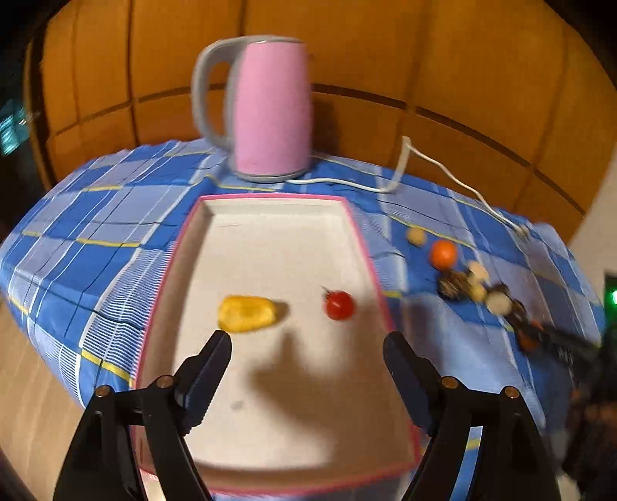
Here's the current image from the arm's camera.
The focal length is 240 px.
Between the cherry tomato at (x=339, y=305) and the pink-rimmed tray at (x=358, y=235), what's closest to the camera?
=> cherry tomato
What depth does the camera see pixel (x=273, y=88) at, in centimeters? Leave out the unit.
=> 25.6
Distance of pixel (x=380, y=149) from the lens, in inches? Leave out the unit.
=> 18.4
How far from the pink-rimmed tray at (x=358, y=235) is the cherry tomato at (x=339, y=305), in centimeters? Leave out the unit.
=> 9.2
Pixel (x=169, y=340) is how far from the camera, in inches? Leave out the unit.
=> 6.6
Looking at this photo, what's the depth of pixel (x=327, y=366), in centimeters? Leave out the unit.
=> 17.4
